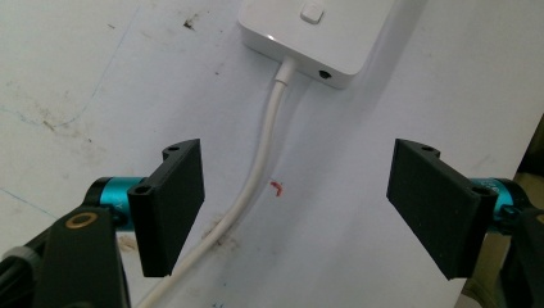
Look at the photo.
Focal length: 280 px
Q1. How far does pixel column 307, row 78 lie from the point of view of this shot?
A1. 20.1 centimeters.

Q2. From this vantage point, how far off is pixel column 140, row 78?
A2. 20.4 centimeters.

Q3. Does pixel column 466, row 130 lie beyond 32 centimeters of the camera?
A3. Nope.

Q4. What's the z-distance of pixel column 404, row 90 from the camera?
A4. 19.9 centimeters.

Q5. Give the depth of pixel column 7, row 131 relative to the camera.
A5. 20.5 centimeters.

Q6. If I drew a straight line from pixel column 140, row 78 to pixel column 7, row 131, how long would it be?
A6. 10.6 centimeters.

